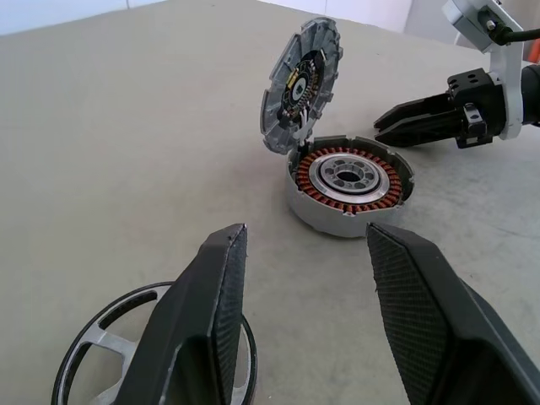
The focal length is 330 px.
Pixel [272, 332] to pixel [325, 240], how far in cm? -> Measured point to point, pixel [272, 332] and pixel [325, 240] are 7.6 centimeters apart.
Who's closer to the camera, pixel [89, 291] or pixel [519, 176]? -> Of pixel [89, 291] and pixel [519, 176], the shallower in depth is pixel [89, 291].
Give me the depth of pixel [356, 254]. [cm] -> The z-distance from the camera to pixel [356, 254] is 22.0 centimeters.
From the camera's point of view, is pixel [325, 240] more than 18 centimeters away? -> yes
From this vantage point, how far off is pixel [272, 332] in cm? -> The photo places pixel [272, 332] at a depth of 17.9 centimeters.
